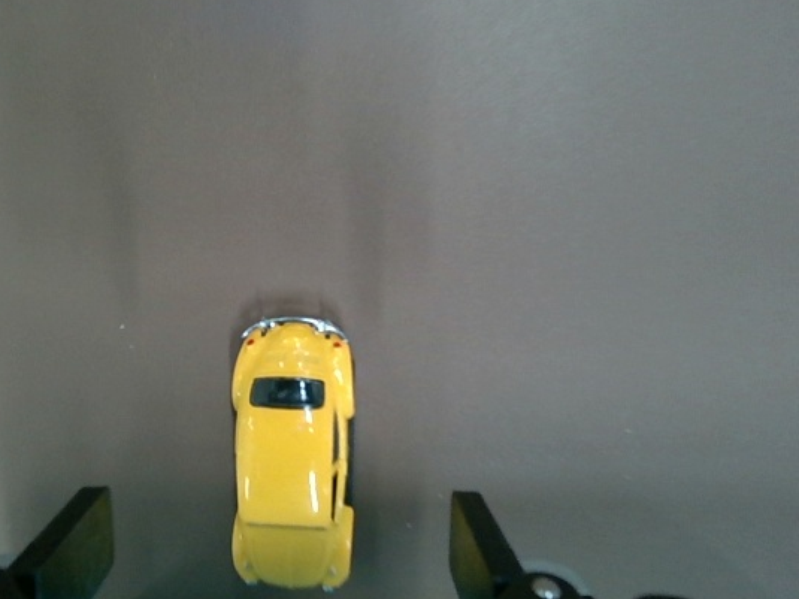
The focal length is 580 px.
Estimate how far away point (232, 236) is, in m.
0.223
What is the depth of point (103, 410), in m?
0.235
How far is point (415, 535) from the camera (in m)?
0.235
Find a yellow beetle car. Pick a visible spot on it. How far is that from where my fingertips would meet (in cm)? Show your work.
Where the fingertips would meet: at (286, 504), depth ≈ 16.4 cm
Yellow beetle car: at (293, 380), depth ≈ 19.6 cm
Ahead = object depth − fingertip depth = 19.6 − 16.4 = 3.2 cm
Right of the fingertips ≈ 0.0 cm
Down from the fingertips ≈ -3.1 cm
Distance = √(ahead² + right² + down²) = √(3.2² + 0.0² + (-3.1)²) = 4.5 cm
